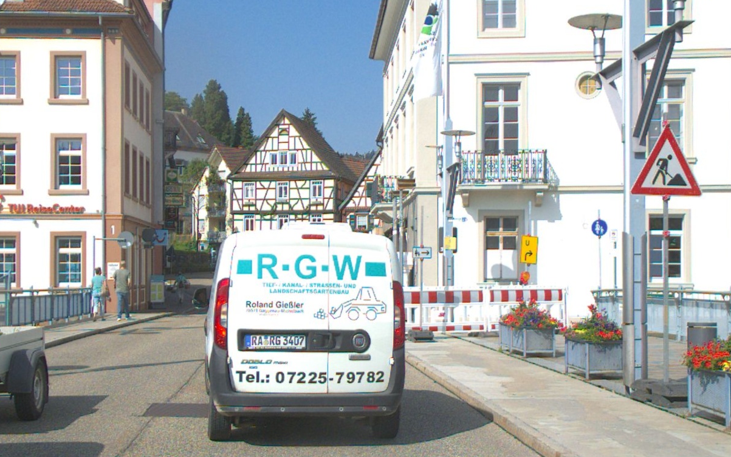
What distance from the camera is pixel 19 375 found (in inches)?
396

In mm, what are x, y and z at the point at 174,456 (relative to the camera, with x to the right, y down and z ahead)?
(-1566, 1786, 7972)

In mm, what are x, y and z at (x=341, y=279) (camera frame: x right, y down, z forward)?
(-202, 420, 8362)

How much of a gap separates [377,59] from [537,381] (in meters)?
31.9

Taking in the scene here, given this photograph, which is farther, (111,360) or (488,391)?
(111,360)

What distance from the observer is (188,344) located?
828 inches

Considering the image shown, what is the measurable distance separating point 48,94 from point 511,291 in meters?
21.8

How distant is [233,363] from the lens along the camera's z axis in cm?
816

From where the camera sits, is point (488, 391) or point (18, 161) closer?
point (488, 391)

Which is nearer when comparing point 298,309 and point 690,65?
point 298,309

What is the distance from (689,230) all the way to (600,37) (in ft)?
51.9

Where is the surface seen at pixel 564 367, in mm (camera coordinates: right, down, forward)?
(2909, 1939, 14364)

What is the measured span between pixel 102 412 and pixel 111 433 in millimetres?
1556

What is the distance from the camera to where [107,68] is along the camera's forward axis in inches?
1442

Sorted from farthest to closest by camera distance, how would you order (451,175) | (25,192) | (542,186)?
(25,192) → (542,186) → (451,175)

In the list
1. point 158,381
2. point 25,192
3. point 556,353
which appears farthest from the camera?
point 25,192

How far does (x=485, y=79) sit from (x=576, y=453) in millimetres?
20912

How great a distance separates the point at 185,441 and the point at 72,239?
96.9ft

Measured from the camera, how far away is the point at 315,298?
27.2 feet

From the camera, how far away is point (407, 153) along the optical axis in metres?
31.6

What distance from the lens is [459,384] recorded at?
1253 centimetres

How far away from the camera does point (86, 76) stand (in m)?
36.7

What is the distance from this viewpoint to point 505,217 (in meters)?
27.8
